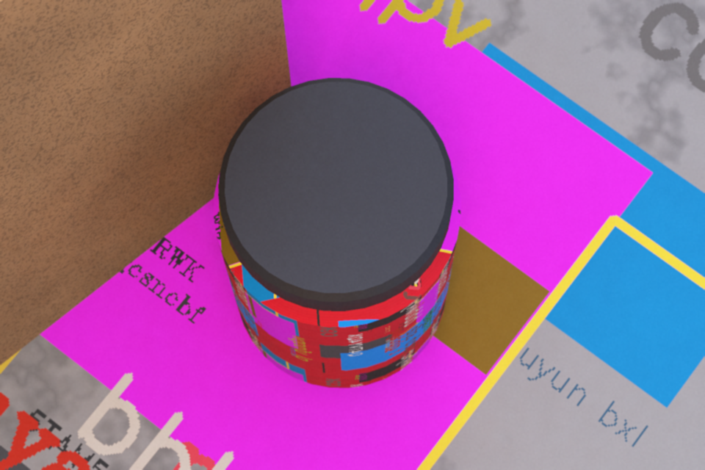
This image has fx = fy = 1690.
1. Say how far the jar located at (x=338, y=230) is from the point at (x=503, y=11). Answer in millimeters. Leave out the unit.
175
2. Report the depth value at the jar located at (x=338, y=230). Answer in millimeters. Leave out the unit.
475
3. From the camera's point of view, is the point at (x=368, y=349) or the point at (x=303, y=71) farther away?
point at (x=303, y=71)
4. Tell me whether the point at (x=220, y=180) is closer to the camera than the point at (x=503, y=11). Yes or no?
Yes.
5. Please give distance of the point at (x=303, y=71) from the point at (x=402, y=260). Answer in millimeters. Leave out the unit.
158
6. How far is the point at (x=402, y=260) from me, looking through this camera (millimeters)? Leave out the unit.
473
